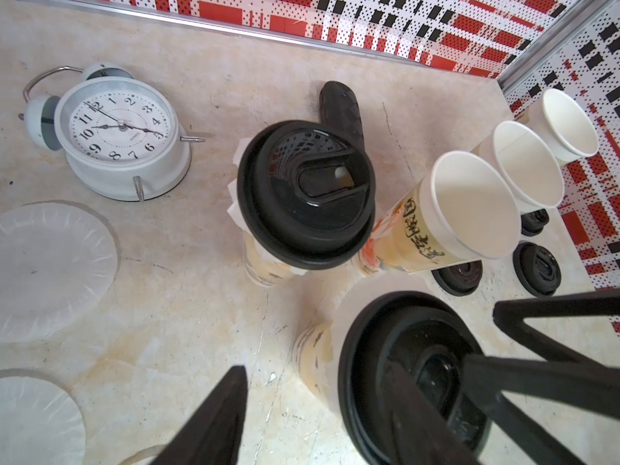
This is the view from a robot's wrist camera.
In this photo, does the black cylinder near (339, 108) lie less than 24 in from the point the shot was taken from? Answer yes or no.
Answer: Yes
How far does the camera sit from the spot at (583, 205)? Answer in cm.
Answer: 54.9 cm
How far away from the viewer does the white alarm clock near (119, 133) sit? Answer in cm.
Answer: 26.5 cm
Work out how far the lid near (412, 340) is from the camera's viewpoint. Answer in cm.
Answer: 12.8 cm
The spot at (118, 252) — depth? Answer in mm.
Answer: 269 mm
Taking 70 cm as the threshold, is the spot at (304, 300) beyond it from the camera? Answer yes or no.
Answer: No
